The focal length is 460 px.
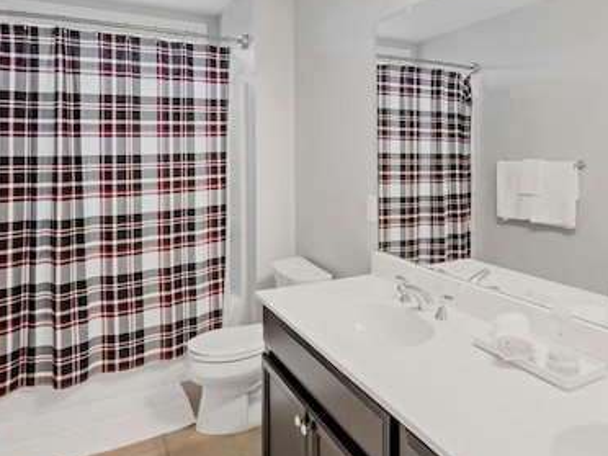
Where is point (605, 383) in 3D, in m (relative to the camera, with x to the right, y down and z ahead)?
(0.71, 0.36, 1.04)

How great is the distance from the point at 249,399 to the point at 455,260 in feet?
4.94

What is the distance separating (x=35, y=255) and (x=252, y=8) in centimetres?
180

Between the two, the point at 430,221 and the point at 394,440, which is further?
the point at 430,221

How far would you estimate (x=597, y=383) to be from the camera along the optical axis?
1.04m

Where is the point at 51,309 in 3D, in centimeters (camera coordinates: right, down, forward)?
(-132, 42, 265)

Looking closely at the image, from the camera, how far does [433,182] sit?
5.73ft

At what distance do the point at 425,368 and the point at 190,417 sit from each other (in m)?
1.86

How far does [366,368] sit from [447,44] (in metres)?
1.16

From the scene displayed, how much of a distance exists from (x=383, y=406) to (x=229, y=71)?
2333 millimetres

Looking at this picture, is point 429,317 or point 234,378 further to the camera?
point 234,378

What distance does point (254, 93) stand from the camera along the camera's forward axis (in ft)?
8.89

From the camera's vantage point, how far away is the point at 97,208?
104 inches

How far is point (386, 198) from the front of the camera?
1.99m

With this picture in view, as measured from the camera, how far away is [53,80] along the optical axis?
2503 millimetres

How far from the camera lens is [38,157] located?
2529 mm

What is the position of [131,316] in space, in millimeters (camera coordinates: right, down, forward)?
(-962, 492, 2781)

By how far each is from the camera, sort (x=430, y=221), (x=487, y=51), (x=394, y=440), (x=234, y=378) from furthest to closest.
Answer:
(x=234, y=378) > (x=430, y=221) > (x=487, y=51) > (x=394, y=440)

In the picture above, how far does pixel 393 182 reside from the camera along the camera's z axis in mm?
1949

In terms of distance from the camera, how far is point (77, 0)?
3.10m

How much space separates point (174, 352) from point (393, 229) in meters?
1.64

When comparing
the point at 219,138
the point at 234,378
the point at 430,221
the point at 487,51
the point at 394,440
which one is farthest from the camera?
the point at 219,138
